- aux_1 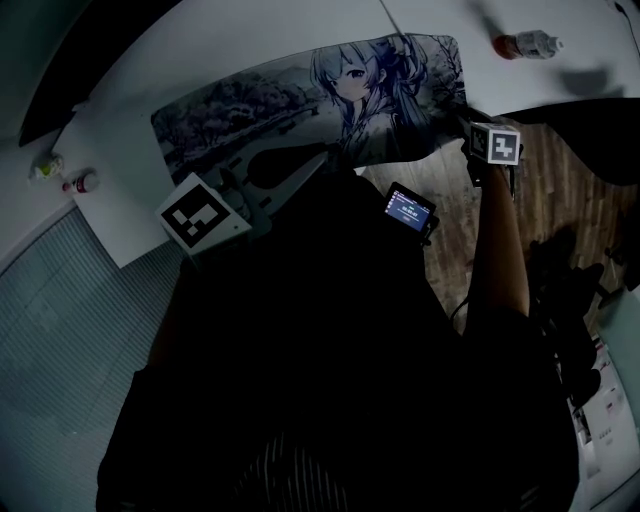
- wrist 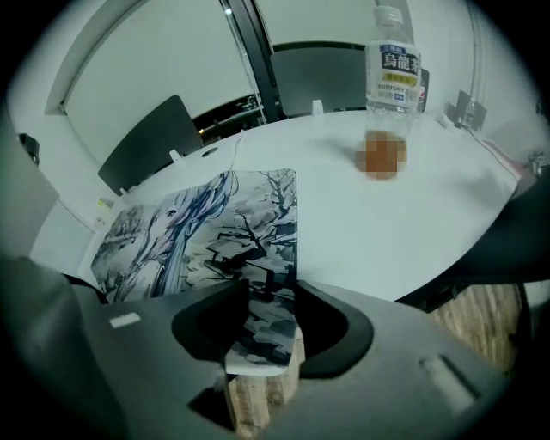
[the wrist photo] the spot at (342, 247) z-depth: 114 mm.
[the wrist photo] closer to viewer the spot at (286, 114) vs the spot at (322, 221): The spot at (322, 221).
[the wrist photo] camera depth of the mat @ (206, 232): 152 mm.
